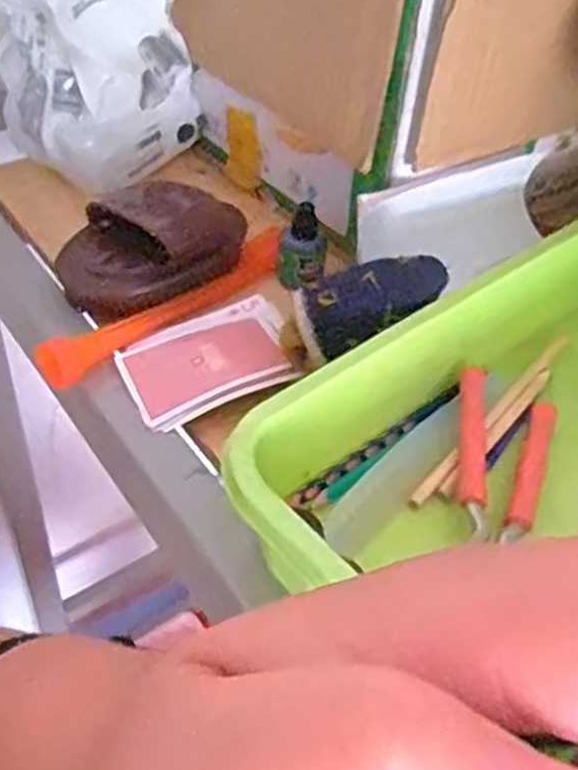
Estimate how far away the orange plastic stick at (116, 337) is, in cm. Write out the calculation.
Opposite edges: (39, 371), (278, 251)
Actual size ~ 17.4 cm
Size in the image = sqrt((278 - 39)**2 + (371 - 251)**2) = 267 px
Focal length ~ 790 px
Depth = focal length * actual size / size in the image = 790 * 17.4 / 267 = 51.5 cm
